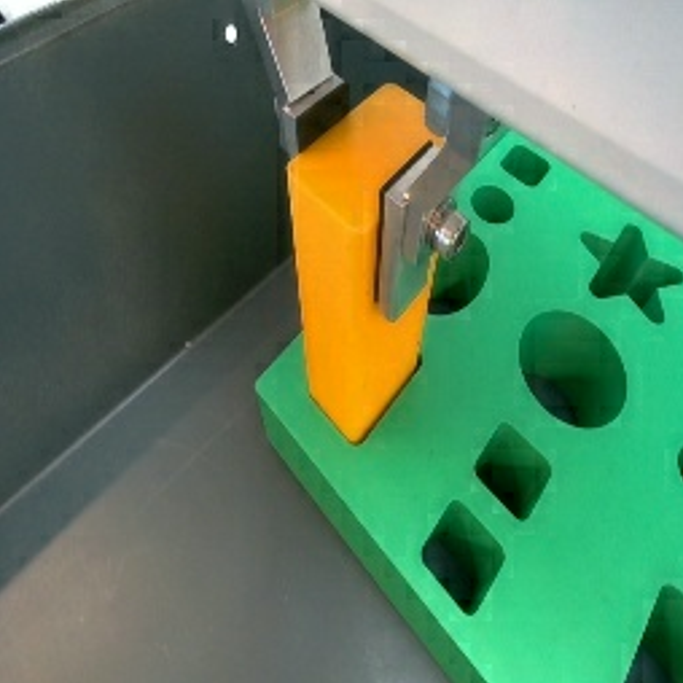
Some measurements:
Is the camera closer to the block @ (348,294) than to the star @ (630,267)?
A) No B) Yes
B

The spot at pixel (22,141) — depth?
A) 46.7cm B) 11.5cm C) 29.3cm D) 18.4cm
D

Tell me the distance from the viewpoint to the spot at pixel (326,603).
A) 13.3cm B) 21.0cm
B

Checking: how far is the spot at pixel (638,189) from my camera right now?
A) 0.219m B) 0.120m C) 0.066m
C

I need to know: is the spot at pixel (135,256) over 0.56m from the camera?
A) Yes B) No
B

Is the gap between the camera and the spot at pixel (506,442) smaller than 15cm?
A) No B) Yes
A

